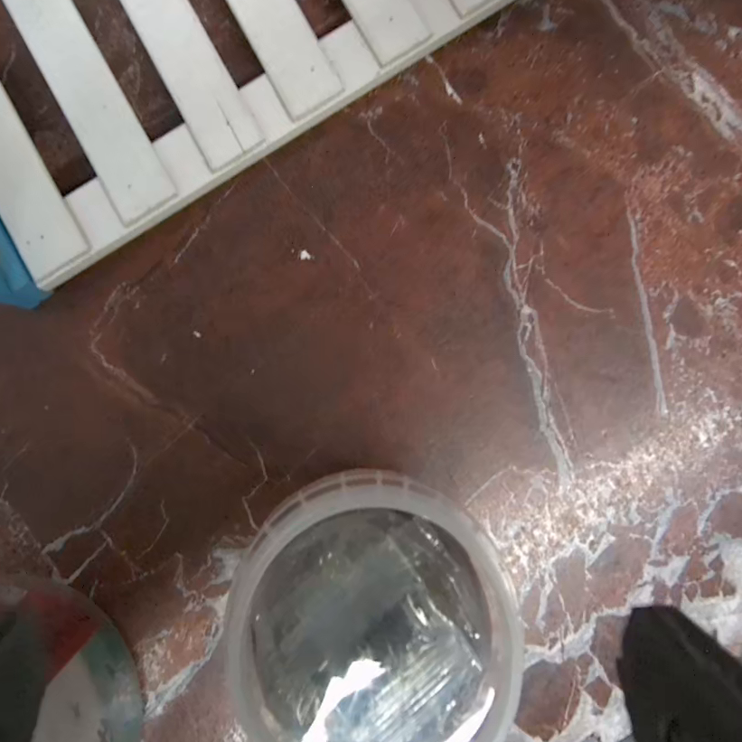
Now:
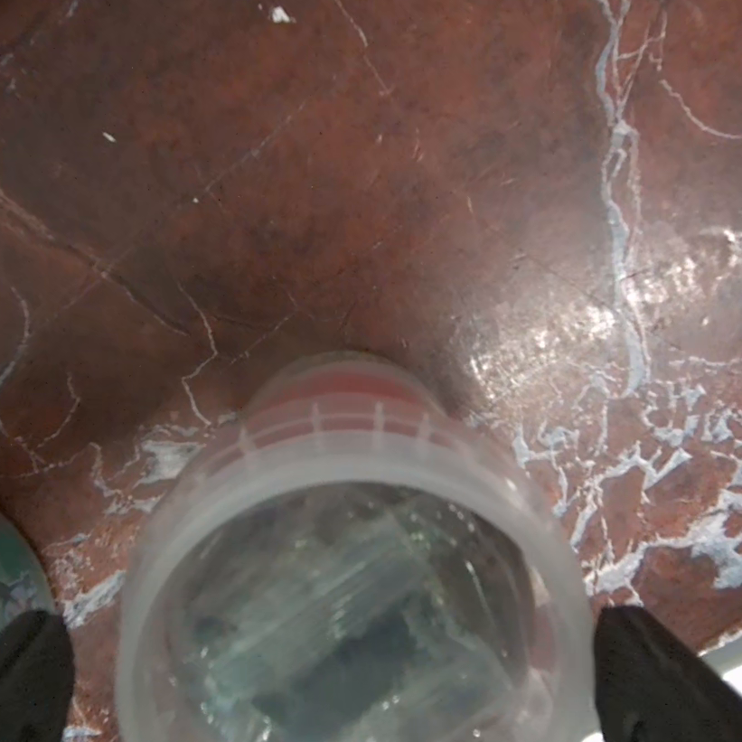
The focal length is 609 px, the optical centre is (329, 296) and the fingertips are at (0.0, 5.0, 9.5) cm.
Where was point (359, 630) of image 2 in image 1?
[376, 620]
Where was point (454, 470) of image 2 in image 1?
[429, 504]
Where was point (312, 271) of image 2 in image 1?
[331, 415]
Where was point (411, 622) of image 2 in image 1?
[408, 612]
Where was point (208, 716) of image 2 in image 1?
[283, 696]
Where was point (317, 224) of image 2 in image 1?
[333, 383]
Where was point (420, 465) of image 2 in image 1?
[406, 498]
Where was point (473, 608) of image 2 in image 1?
[447, 601]
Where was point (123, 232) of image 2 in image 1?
[204, 396]
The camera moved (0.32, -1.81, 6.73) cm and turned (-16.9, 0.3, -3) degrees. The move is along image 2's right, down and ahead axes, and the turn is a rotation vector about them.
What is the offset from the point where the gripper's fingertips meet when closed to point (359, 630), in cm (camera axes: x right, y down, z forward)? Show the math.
Match in image 1: (376, 620)
Lens distortion: small
With the camera's turn undone = (376, 620) rotated by (16.9, -0.3, 3) degrees = (357, 417)
Parallax in y = 417 - 630 = -213 px
Pixels from centre = 417 - 296 = 121 px
Depth = (focal length · move down - pixels from centre · move ahead) / parallax = (609 · (-1.81) - 121 · 6.73) / (-213) = (-1102.29 - 814.33) / (-213) = -1916.62 / (-213) = 9.0 cm
Right of the camera ≈ 0.4 cm
Down from the camera ≈ 4.6 cm
Offset = (right, down, depth) - fingertips = (0.4, 4.6, 9.0) - (0.0, 5.0, 9.5) = (0.4, -0.4, -0.5) cm
If I closed now, would that point be between the fingertips? yes
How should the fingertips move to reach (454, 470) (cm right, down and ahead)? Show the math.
Match in image 1: (429, 504)
Lens distortion: small
With the camera's turn undone = (429, 504) rotated by (16.9, -0.3, 3) degrees = (415, 321)
Parallax in y = 321 - 470 = -149 px
Pixels from centre = 321 - 296 = 25 px
Depth = (focal length · move down - pixels from centre · move ahead) / parallax = (609 · (-1.81) - 25 · 6.73) / (-149) = (-1102.29 - 168.25) / (-149) = -1270.54 / (-149) = 8.5 cm
Right of the camera = (x - centre x) · depth / focal length = (454 - 329) · 8.5 / 609 = 1.7 cm
Down from the camera = (y - centre y) · depth / focal length = (470 - 296) · 8.5 / 609 = 2.4 cm
Offset = (right, down, depth) - fingertips = (1.7, 2.4, 8.5) - (0.0, 5.0, 9.5) = (1.7, -2.6, -1.0) cm
If I closed now, would that point be between the fingertips? no
